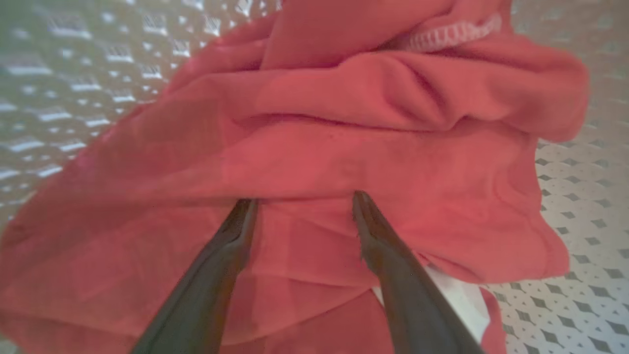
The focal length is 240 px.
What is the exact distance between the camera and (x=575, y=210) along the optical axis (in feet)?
0.70
